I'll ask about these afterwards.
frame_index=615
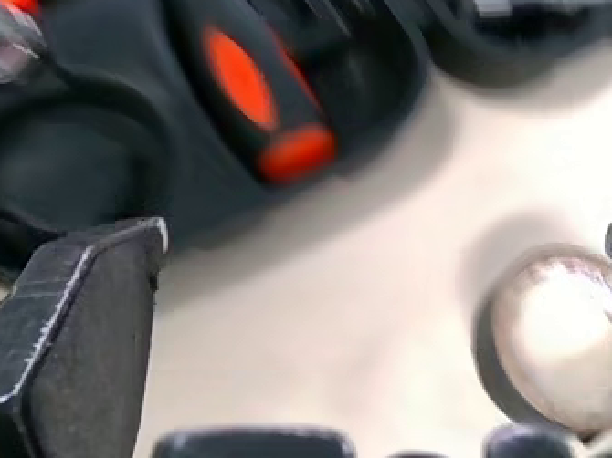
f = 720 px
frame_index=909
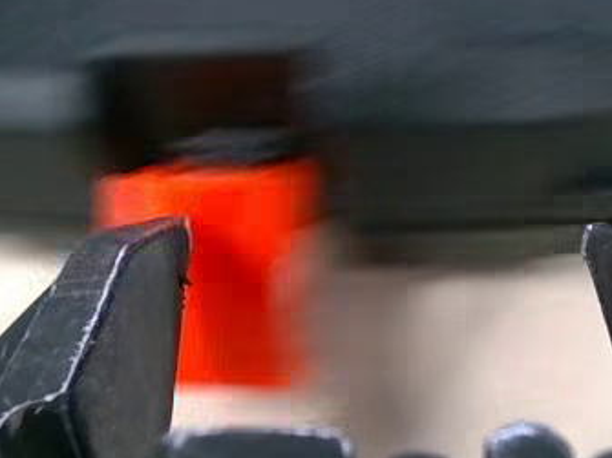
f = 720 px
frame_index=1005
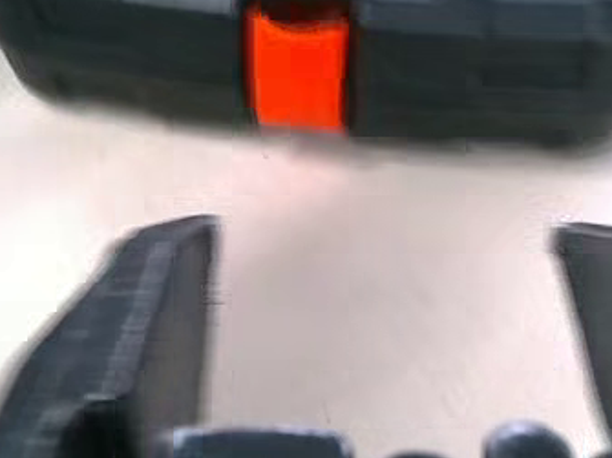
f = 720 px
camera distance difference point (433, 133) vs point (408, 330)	35 millimeters
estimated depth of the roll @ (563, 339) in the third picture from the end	183 millimeters
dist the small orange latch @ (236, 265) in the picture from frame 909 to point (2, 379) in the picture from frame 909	55 millimeters
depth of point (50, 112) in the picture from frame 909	123 millimeters
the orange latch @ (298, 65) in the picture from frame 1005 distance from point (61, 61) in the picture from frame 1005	76 millimeters
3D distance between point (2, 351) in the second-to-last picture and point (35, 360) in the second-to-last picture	4 millimeters
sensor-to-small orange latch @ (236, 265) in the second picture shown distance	115 millimeters
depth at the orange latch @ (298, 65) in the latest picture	203 millimeters
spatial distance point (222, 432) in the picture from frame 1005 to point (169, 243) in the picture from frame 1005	29 millimeters
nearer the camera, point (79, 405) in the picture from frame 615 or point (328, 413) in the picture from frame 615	Point (79, 405) in the picture from frame 615
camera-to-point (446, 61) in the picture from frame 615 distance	212 millimeters
